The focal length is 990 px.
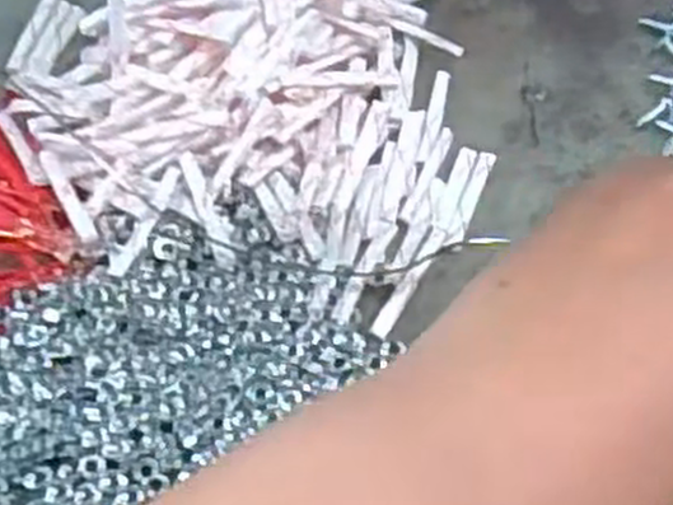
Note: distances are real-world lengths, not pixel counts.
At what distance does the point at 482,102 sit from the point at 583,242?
13.0cm

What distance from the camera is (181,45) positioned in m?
0.329

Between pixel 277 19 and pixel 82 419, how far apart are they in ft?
0.440

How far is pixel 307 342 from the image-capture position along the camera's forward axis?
0.296 m

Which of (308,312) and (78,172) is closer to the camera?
(308,312)

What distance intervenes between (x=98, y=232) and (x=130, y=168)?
0.021 metres

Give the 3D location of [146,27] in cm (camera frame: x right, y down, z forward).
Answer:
(-5.4, -6.8, 33.1)

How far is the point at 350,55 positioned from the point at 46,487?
0.519 feet

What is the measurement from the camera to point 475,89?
330 mm

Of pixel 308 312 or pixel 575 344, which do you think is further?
pixel 308 312

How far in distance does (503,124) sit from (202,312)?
11.0 centimetres

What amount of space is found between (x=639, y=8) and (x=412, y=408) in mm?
208

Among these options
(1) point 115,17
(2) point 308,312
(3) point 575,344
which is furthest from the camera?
(1) point 115,17

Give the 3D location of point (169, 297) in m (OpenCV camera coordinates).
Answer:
(-0.046, 0.014, 0.311)

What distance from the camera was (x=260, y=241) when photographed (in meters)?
0.312

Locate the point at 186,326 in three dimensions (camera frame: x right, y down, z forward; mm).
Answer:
(-41, 22, 304)

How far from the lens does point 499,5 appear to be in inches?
13.67

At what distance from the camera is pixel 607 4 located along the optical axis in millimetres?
341

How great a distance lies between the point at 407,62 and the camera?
0.336 meters

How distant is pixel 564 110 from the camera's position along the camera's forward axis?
1.061 feet

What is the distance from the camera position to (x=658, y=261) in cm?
19.7

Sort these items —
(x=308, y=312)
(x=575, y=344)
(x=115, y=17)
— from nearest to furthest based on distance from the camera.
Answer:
(x=575, y=344), (x=308, y=312), (x=115, y=17)
